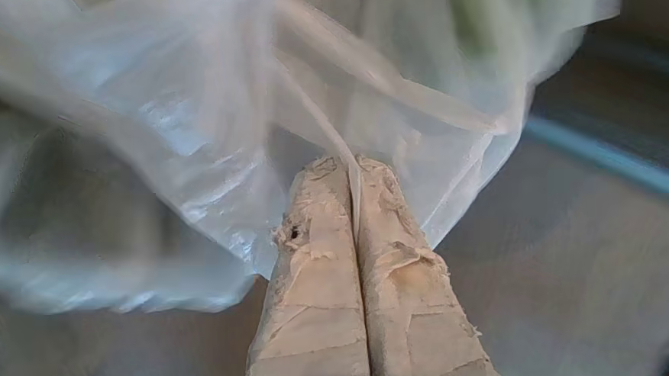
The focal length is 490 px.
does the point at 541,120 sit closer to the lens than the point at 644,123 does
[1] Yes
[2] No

2

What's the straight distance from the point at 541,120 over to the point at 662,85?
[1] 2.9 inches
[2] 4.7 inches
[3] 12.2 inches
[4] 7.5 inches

2

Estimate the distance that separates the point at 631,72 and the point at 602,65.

1.0 inches

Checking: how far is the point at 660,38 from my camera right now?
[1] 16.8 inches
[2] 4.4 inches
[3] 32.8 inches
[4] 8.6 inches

1

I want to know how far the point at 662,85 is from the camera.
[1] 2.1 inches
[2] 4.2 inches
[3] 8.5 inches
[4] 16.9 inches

4

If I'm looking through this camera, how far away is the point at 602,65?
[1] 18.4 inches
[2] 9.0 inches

1

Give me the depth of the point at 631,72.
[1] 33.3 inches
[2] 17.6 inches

2

